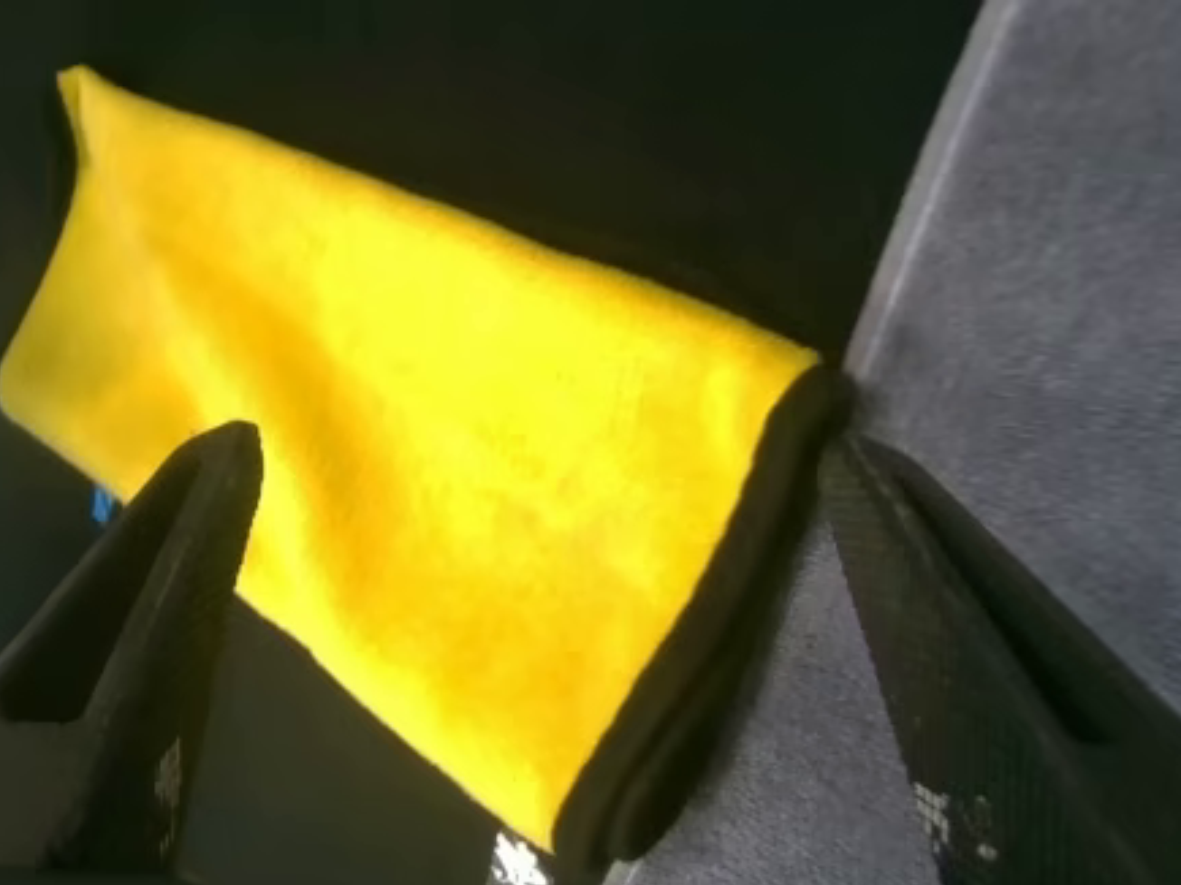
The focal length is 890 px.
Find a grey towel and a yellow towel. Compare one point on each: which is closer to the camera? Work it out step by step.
Grey towel: pixel (1149, 354), depth ≈ 15.7 cm
Yellow towel: pixel (414, 465), depth ≈ 24.6 cm
Comparison: 15.7 < 24.6
Closer: grey towel
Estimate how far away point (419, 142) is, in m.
0.261
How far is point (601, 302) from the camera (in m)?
0.204
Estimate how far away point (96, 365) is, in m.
0.324
